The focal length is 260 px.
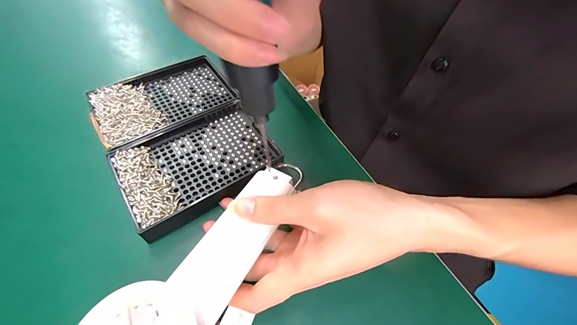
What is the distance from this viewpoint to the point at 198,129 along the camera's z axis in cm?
26.4

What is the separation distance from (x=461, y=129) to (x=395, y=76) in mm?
70

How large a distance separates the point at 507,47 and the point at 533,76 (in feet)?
0.077

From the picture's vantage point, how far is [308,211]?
0.161 metres

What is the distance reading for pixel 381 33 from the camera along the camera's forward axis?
0.712ft

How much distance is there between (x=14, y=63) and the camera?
35.9 centimetres

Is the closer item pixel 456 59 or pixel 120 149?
pixel 456 59

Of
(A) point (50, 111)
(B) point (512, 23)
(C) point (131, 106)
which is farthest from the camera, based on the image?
(A) point (50, 111)

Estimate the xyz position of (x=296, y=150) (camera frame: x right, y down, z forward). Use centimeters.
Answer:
(1.0, -1.4, 29.2)

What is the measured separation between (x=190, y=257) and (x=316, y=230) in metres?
0.089

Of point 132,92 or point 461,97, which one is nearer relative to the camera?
point 461,97

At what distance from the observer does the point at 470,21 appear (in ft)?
0.549

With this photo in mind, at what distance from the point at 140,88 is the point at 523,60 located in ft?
1.095

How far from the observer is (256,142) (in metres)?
0.259

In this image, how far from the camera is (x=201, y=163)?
9.48 inches

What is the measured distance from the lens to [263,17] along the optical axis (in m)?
0.107

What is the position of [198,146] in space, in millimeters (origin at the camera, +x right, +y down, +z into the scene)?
(-88, -15, 251)

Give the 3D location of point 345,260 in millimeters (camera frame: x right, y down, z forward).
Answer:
(34, 59, 154)

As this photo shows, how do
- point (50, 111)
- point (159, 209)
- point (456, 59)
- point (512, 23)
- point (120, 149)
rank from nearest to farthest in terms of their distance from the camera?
point (512, 23) → point (456, 59) → point (159, 209) → point (120, 149) → point (50, 111)

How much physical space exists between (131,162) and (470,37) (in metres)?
0.278

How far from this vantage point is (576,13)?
0.136 m

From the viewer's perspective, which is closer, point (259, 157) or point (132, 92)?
point (259, 157)
